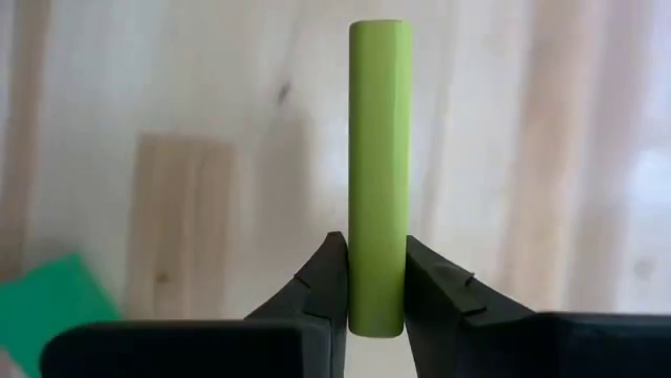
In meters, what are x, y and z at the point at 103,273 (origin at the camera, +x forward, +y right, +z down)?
(0.133, -0.094, 0.032)

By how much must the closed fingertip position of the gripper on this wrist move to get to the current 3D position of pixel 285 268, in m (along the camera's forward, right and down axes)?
(0.042, -0.035, 0.015)

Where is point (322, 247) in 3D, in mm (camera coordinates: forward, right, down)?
(96, -5, 16)

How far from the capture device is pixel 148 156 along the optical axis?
13.5 cm

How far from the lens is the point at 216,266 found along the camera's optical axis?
0.472ft

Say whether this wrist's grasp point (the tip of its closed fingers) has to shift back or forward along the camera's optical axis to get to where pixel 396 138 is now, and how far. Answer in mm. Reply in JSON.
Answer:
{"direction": "back", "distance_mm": 25}

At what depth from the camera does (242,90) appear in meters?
0.14

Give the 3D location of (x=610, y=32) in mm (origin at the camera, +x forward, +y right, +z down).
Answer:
(187, 150, -89)

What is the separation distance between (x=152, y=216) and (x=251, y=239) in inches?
1.58

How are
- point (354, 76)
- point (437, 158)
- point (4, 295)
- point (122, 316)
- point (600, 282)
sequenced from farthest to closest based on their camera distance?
point (600, 282)
point (437, 158)
point (122, 316)
point (4, 295)
point (354, 76)

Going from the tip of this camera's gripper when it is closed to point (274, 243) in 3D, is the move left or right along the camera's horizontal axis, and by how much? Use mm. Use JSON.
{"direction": "left", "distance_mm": 40}

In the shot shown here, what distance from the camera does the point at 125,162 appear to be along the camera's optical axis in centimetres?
13.4

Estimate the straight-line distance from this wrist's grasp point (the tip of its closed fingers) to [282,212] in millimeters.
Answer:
55

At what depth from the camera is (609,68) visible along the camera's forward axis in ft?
0.62

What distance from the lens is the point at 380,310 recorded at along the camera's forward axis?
8.8cm

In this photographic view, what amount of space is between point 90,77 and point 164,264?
3.05 inches

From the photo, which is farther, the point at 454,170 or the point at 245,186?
the point at 454,170

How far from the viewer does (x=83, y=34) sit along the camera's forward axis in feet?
0.42

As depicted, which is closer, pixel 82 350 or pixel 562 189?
pixel 82 350

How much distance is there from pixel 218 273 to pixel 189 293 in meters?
0.01

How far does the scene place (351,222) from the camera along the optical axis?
0.09m

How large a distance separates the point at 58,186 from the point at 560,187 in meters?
0.23

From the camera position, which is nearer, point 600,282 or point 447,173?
point 447,173

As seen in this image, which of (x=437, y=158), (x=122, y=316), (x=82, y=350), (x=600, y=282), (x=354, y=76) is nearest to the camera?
(x=82, y=350)

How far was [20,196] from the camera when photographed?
12.6cm

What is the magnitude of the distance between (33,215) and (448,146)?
0.18 m

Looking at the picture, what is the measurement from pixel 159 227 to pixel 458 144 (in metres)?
0.14
